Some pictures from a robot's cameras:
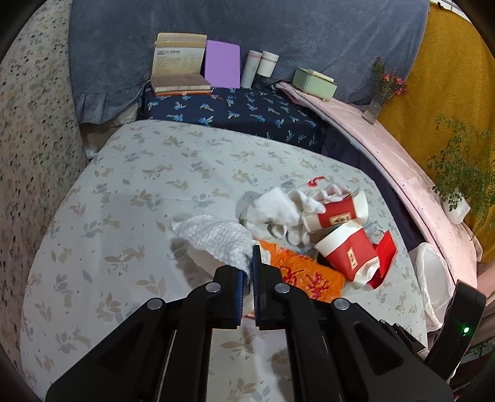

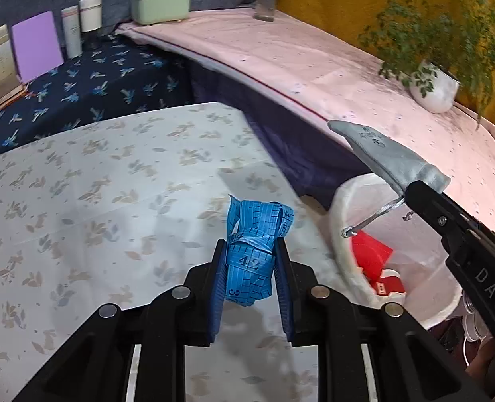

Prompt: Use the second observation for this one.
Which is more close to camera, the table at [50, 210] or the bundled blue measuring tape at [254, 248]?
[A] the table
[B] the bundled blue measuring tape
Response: B

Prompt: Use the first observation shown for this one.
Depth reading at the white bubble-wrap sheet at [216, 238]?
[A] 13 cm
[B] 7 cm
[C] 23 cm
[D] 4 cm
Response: A

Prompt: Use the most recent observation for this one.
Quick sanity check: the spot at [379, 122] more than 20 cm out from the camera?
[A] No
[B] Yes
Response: B

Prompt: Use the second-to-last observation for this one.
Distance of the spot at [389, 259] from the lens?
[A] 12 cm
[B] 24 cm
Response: B

